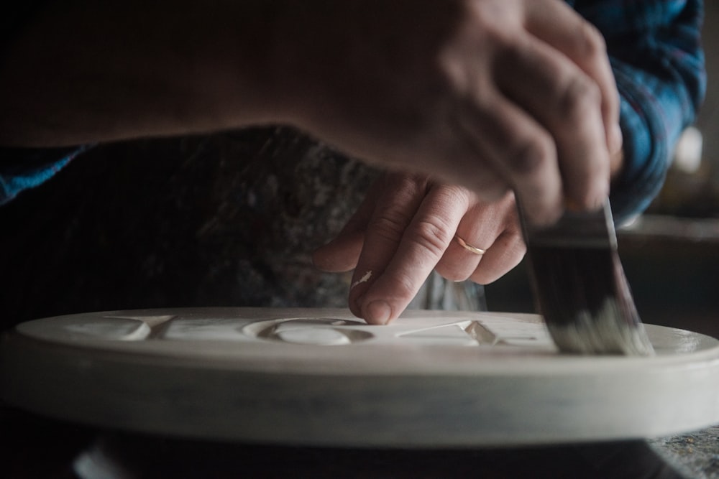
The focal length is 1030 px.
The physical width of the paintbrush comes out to 0.04 meters.
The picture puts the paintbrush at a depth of 0.48 meters.
